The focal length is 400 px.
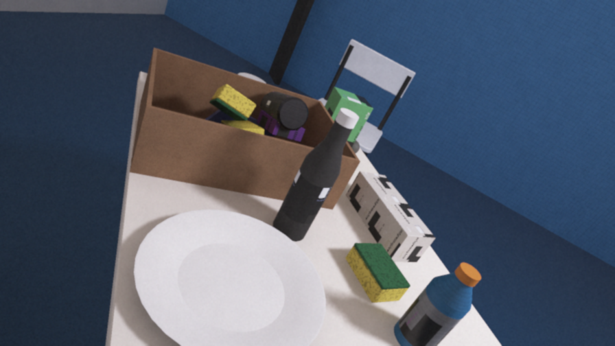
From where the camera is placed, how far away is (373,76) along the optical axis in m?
2.334

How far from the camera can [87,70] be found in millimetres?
2480

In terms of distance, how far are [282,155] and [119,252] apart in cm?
30.0

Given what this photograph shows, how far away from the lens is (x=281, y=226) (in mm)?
651

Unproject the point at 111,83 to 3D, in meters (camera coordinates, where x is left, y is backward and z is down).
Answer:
(1.222, -2.472, -0.559)

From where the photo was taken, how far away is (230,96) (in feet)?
2.324

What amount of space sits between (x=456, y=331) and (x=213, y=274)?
1.330ft

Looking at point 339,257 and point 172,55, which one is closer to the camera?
point 339,257

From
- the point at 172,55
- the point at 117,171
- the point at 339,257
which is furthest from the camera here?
the point at 117,171

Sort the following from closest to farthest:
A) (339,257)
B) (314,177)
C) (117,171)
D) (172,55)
(314,177), (339,257), (172,55), (117,171)

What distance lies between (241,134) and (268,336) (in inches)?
12.36

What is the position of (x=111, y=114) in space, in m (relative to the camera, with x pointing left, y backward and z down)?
(1.078, -2.181, -0.319)

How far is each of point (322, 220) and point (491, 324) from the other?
5.745 ft

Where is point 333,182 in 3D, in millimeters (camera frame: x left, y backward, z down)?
(-41, -616, 14)

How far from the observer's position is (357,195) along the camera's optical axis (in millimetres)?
833

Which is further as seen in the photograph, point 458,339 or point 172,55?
point 172,55

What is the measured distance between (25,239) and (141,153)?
1.037m

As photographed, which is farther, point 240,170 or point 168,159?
point 240,170

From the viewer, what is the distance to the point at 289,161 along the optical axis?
2.295 feet

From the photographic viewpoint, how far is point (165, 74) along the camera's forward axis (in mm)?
806

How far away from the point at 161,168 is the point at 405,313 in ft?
1.438

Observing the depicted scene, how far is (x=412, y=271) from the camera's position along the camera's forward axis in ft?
2.409

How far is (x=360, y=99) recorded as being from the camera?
3.208 feet
